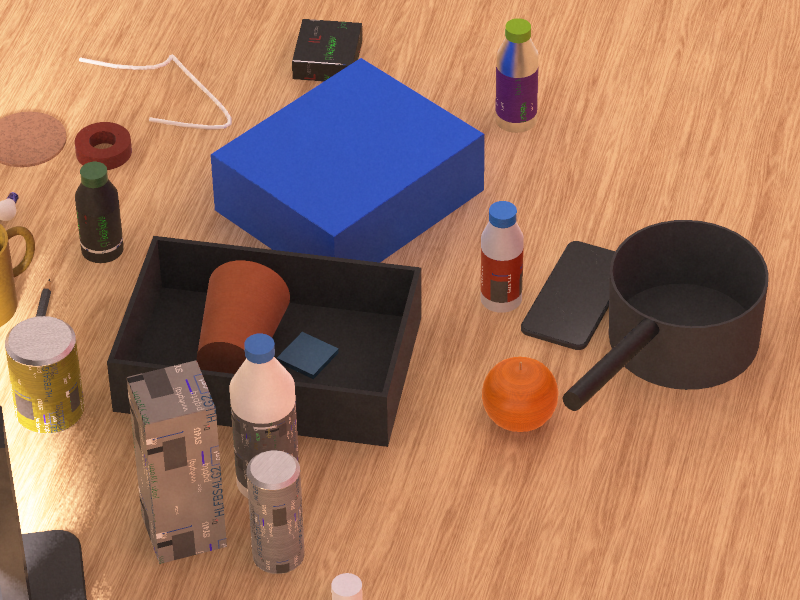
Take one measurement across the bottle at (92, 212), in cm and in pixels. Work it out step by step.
Actual size ≈ 4.7 cm
Edge pixels: (77, 214), (119, 210)
Size in the image = √((119 − 77)² + (214 − 210)²) = 42 px
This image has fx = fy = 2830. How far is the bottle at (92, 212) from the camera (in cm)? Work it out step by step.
Distance = focal length × actual size / size in the image = 2830 × 4.7 / 42 = 316.7 cm
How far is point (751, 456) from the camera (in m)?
2.972
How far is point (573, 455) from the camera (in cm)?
297.6
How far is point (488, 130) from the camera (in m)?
3.358
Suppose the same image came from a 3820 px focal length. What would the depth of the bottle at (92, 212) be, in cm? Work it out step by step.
Distance = focal length × actual size / size in the image = 3820 × 4.7 / 42 = 427.5 cm
